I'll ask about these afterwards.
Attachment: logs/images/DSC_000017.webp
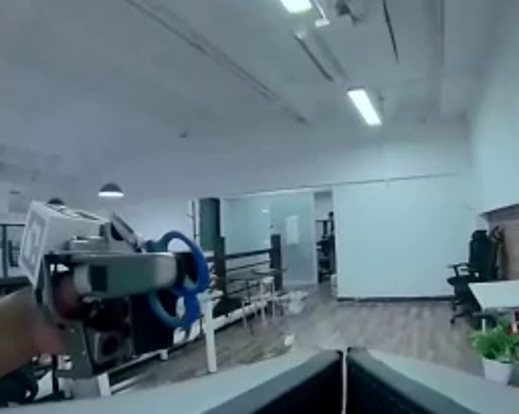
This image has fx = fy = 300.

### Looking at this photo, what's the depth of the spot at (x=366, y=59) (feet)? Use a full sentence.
From the lens, the spot at (x=366, y=59) is about 8 ft away.

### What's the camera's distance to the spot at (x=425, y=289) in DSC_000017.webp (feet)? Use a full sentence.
The distance from the camera to the spot at (x=425, y=289) in DSC_000017.webp is 14 ft.

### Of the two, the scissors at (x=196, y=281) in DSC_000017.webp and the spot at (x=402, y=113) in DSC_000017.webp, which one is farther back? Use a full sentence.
Comparing the spot at (x=402, y=113) in DSC_000017.webp and the scissors at (x=196, y=281) in DSC_000017.webp, the more distant object is the spot at (x=402, y=113) in DSC_000017.webp.

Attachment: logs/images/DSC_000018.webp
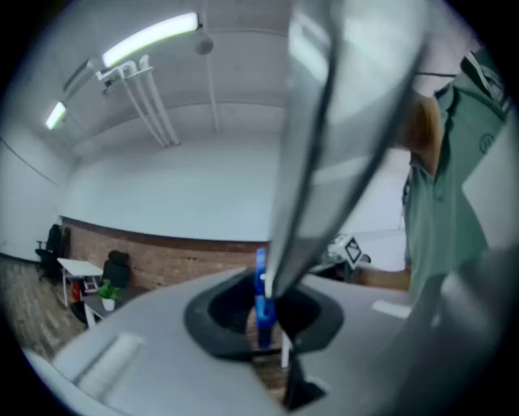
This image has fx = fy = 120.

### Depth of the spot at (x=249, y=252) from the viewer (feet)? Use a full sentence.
The spot at (x=249, y=252) sits 4 ft from the camera.

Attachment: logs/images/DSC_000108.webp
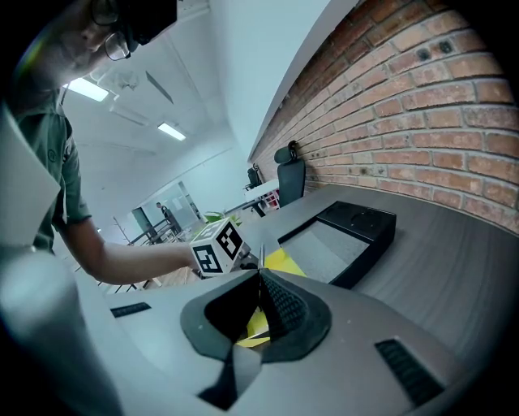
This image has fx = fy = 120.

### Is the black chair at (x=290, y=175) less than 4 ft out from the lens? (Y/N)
Y

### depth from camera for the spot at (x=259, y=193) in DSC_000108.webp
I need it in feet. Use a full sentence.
Seen from the camera, the spot at (x=259, y=193) in DSC_000108.webp lies at a depth of 5 ft.

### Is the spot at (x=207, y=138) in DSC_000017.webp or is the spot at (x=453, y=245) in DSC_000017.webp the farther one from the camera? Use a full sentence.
Measured from the camera, the farther of the spot at (x=207, y=138) in DSC_000017.webp and the spot at (x=453, y=245) in DSC_000017.webp is the spot at (x=207, y=138) in DSC_000017.webp.

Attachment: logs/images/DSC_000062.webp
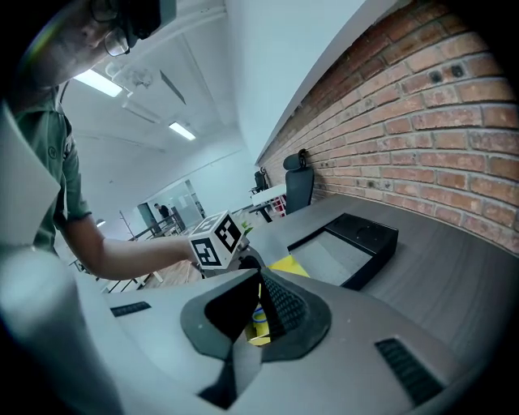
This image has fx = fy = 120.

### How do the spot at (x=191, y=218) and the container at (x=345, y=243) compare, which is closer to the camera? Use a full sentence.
When the spot at (x=191, y=218) and the container at (x=345, y=243) are compared by distance to the camera, the closer is the container at (x=345, y=243).

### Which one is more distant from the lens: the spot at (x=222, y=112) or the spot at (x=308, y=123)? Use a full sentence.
Of the spot at (x=222, y=112) and the spot at (x=308, y=123), the one sitting further away is the spot at (x=222, y=112).

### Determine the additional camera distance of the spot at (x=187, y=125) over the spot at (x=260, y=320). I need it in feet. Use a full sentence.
The additional distance from the camera to the spot at (x=187, y=125), beyond the spot at (x=260, y=320), is 7 ft.

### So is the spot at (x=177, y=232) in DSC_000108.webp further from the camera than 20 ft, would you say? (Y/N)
N

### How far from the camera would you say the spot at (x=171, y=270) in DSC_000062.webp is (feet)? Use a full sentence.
The camera is separated from the spot at (x=171, y=270) in DSC_000062.webp by 7 ft.

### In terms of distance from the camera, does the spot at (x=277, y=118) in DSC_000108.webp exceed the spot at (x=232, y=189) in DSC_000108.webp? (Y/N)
N

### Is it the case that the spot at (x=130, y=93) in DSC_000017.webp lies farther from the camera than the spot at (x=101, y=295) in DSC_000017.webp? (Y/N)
Y

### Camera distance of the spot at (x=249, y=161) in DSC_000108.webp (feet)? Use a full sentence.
The spot at (x=249, y=161) in DSC_000108.webp has a depth from the camera of 12 ft.

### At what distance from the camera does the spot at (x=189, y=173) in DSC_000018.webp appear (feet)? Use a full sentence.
The spot at (x=189, y=173) in DSC_000018.webp has a depth from the camera of 5 ft.

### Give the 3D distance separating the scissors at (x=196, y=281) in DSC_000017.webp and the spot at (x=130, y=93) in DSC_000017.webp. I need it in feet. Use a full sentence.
The vector from the scissors at (x=196, y=281) in DSC_000017.webp to the spot at (x=130, y=93) in DSC_000017.webp has a length of 15 ft.

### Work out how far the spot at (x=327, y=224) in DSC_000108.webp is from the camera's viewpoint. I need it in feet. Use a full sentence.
Seen from the camera, the spot at (x=327, y=224) in DSC_000108.webp lies at a depth of 1 ft.

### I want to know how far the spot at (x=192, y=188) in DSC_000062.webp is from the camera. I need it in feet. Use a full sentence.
The distance from the camera to the spot at (x=192, y=188) in DSC_000062.webp is 13 ft.

